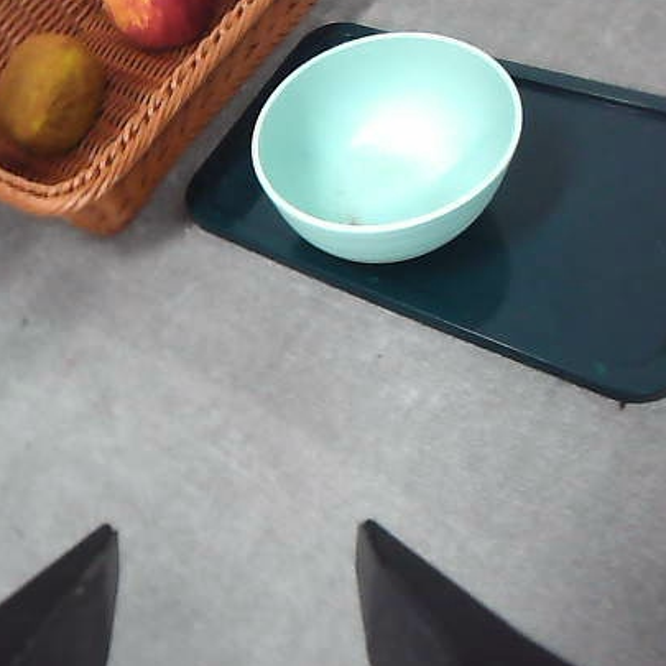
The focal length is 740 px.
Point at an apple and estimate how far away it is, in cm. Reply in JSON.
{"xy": [160, 2], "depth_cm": 43.2}
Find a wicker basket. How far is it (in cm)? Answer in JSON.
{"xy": [89, 175], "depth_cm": 36.6}
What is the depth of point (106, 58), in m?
0.494
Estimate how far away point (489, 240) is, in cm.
36.3
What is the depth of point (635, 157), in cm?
36.4
